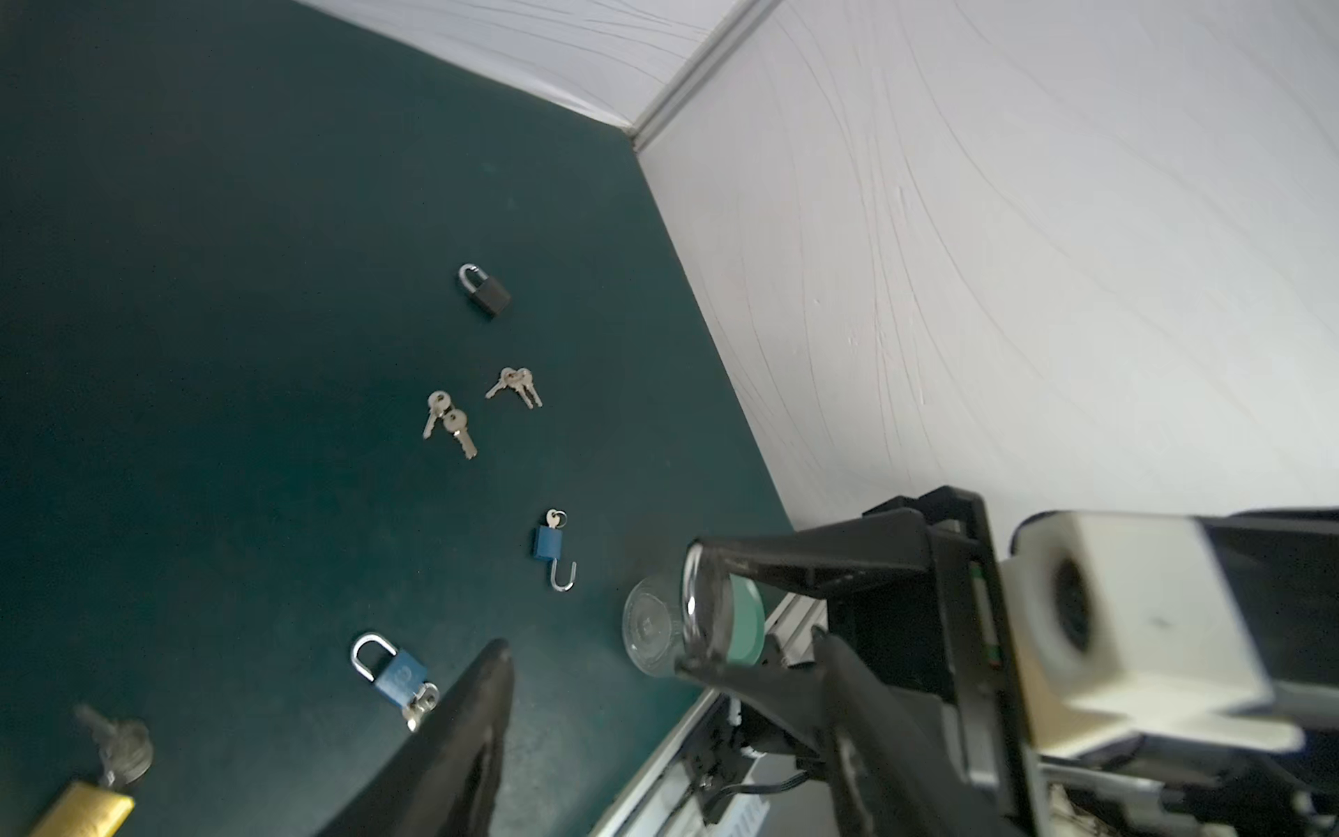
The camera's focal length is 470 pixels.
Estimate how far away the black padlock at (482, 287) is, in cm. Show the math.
Actual size ~ 5.6 cm
Opposite edges: (461, 266), (503, 309)
Size in the image = sqrt((503 - 461)**2 + (309 - 266)**2) = 60 px
Depth = focal length * actual size / size in the image = 470 * 5.6 / 60 = 43.9 cm
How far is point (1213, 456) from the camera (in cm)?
47.6
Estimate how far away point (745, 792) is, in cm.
45.4
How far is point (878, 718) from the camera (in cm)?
7.4
